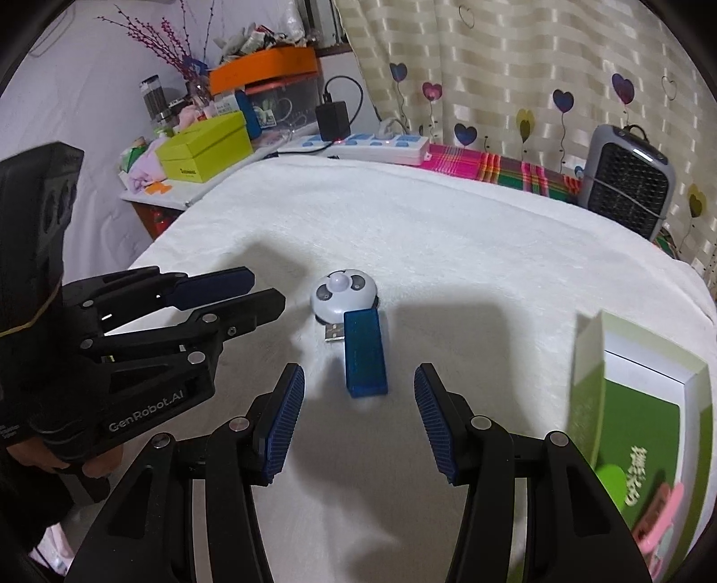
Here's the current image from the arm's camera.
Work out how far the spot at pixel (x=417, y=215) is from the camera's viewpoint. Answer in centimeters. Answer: I'd estimate 24 centimeters.
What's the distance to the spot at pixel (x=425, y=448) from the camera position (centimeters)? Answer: Maybe 13 centimeters.
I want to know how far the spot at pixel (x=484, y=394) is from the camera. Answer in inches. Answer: That's 5 inches.
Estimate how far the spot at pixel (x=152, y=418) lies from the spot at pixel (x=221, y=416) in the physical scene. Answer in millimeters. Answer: ~90 millimeters
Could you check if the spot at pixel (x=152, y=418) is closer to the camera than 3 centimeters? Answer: no
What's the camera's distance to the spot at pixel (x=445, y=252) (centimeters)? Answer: About 21 centimeters.
